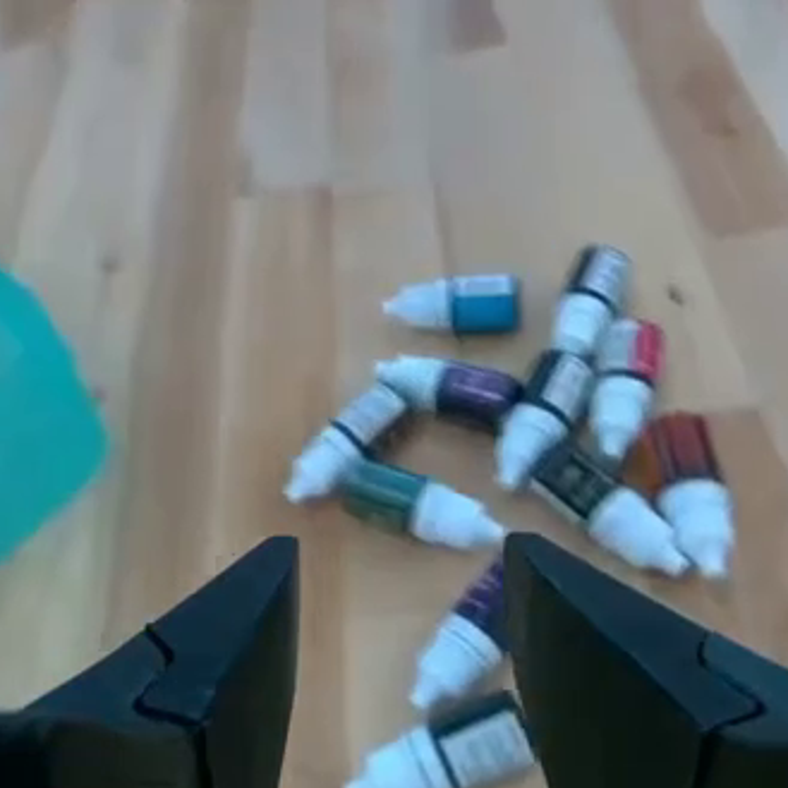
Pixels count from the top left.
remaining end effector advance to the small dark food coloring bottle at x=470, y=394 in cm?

~14 cm

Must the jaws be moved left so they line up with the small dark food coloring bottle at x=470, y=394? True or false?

false

